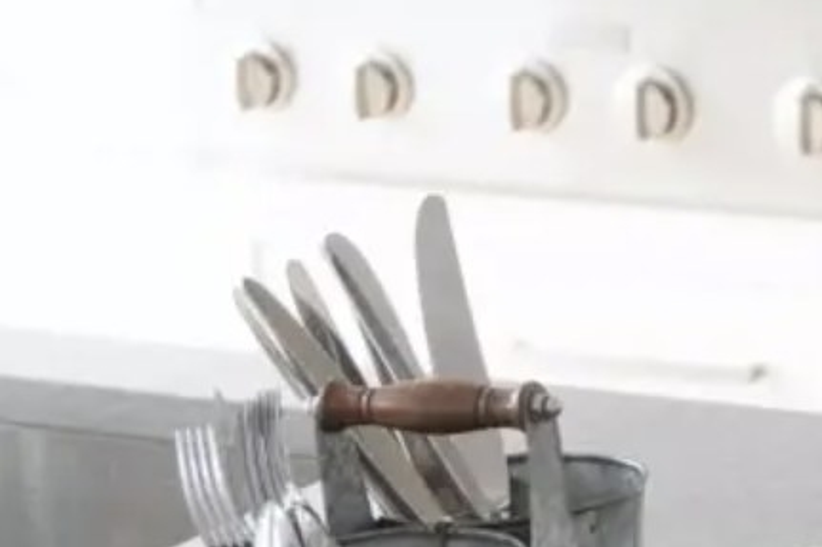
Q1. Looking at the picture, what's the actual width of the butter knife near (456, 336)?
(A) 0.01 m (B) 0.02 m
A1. B

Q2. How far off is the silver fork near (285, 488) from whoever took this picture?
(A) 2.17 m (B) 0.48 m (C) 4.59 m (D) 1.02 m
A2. A

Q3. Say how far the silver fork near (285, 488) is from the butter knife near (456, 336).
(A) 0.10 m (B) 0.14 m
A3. A

